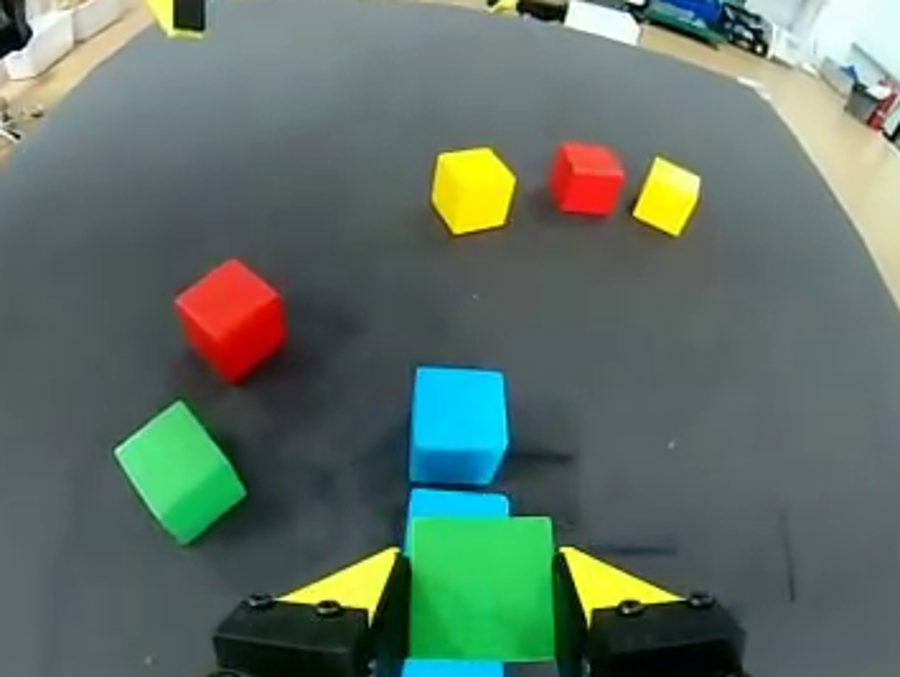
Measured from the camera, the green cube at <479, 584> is 99 millimetres away.
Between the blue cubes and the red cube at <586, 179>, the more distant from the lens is the red cube.
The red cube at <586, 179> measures 42 millimetres across.
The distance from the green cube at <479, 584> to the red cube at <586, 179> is 235 millimetres.
